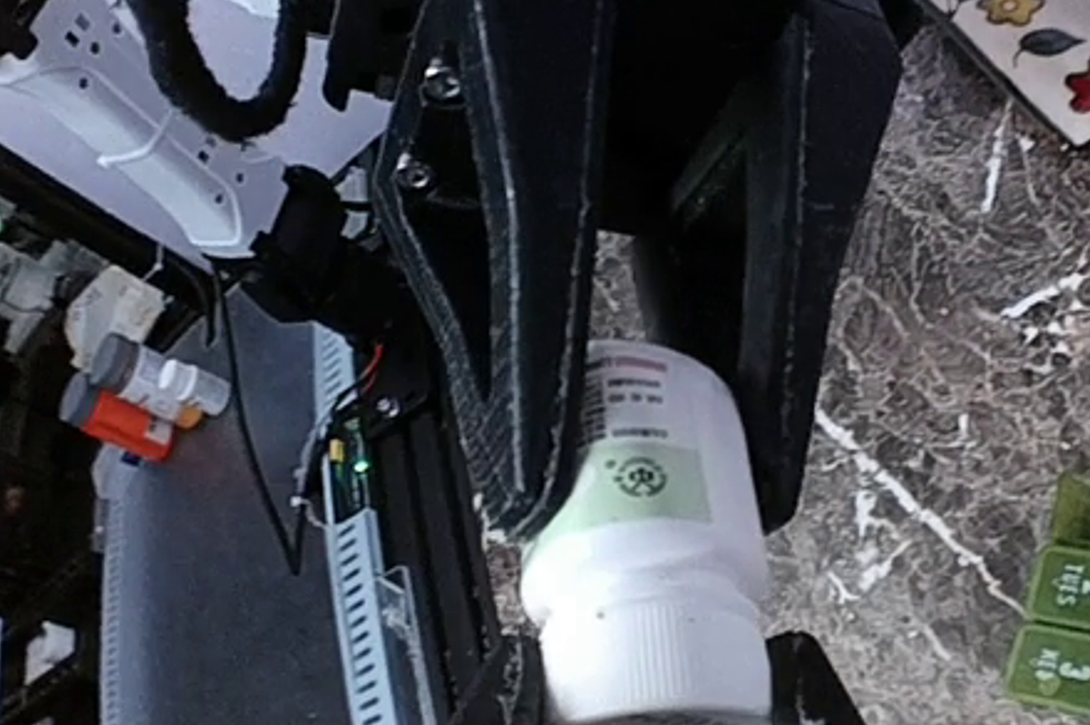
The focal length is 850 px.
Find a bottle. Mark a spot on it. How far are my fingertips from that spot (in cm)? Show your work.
Where the fingertips would meet: pixel (655, 672), depth ≈ 9.4 cm
Bottle: pixel (644, 584), depth ≈ 8.3 cm
Ahead = object depth - fingertip depth = 8.3 - 9.4 = -1.1 cm
Right of the fingertips ≈ -0.1 cm
Down from the fingertips ≈ -1.7 cm
Total distance = sqrt(ahead^2 + right^2 + down^2) = sqrt((-1.1)^2 + (-0.1)^2 + (-1.7)^2) = 2.0 cm
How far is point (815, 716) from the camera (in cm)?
7.4
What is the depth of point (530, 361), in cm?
9.5
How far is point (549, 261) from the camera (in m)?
0.098
